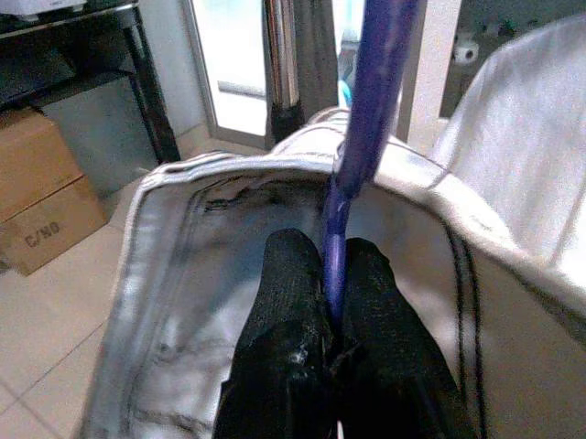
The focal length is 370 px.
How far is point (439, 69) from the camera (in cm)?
76.0
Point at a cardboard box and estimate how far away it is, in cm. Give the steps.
Location: (56, 223)
Endpoints: (35, 203), (65, 250)
Span in the image = sqrt((65 - 35)**2 + (250 - 203)**2) = 56 px
Physical span ~ 17.8 cm
Depth = focal length * physical span / span in the image = 370 * 17.8 / 56 = 117.6 cm
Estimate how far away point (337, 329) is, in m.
0.068
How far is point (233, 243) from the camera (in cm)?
12.7
